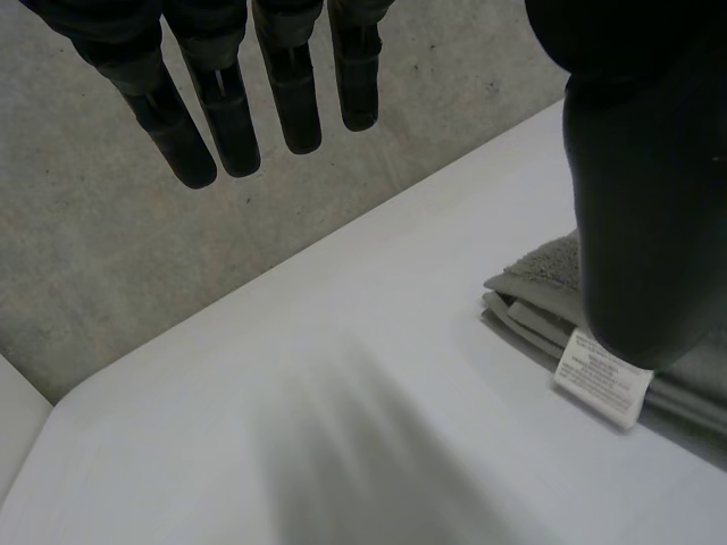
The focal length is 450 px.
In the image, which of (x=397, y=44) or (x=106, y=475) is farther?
(x=397, y=44)

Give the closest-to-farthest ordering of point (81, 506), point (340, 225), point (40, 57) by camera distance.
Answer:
point (81, 506) < point (40, 57) < point (340, 225)

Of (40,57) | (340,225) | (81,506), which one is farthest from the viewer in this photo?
(340,225)

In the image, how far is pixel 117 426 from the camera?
1.448ft

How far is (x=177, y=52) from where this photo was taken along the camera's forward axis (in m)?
0.54

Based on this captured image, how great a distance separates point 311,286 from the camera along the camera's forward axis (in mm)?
530

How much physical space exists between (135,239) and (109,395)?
19.7 cm

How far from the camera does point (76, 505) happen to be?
0.36 metres

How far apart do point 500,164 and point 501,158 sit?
0.088ft

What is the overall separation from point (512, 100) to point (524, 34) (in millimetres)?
100

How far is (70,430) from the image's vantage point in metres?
0.47

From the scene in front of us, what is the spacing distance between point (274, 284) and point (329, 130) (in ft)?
0.76

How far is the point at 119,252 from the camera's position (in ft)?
1.87

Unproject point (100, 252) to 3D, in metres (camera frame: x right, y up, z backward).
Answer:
(-0.336, 0.030, -0.563)

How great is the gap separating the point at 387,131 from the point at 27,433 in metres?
0.59

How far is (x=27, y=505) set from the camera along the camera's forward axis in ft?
1.27

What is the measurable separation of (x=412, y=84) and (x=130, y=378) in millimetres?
551

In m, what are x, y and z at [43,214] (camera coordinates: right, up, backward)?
(-0.386, 0.075, -0.531)

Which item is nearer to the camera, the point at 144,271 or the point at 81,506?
the point at 81,506

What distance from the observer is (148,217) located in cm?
57.3

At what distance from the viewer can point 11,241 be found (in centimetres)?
52.7

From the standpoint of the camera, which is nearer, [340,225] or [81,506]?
[81,506]

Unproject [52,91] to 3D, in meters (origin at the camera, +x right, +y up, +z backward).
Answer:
(-0.356, 0.211, -0.504)
